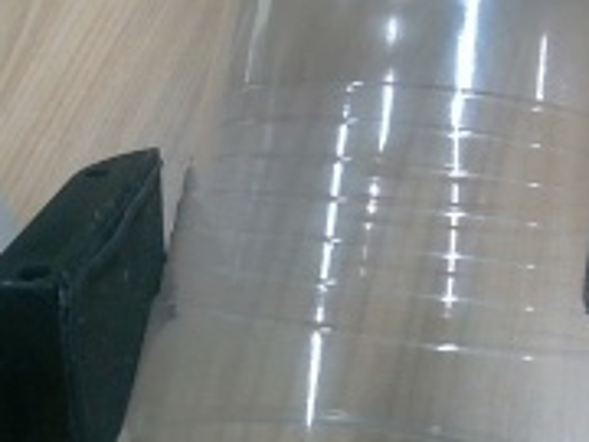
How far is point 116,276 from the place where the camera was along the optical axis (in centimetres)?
8.3

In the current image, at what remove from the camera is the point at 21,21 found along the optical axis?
23.9 cm

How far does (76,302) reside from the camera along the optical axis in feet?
0.24

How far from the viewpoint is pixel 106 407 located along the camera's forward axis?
8.2 centimetres

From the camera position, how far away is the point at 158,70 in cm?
22.2
